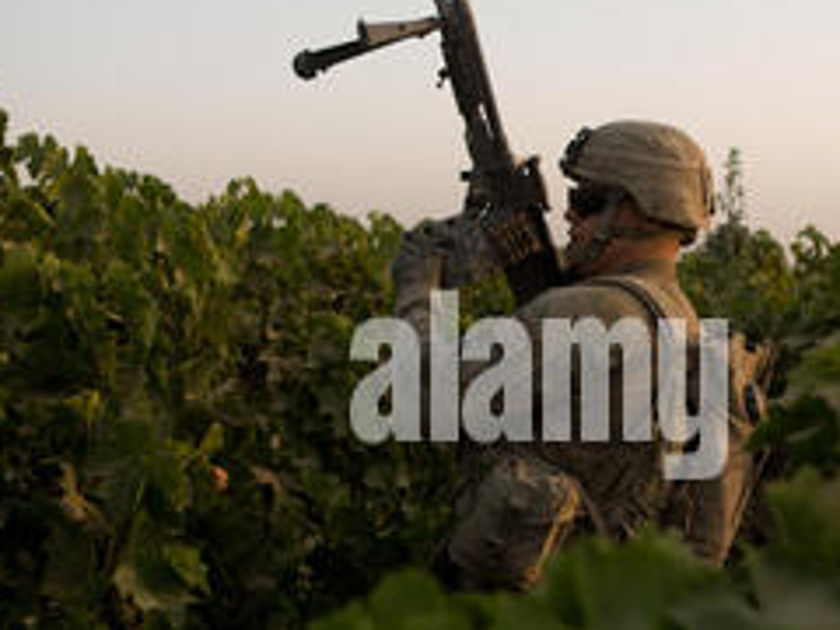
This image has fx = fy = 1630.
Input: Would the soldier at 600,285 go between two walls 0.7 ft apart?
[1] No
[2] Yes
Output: [1]
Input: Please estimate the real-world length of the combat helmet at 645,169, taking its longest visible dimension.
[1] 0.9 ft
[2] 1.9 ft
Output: [1]
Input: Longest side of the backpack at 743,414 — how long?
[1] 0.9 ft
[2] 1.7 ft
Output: [2]
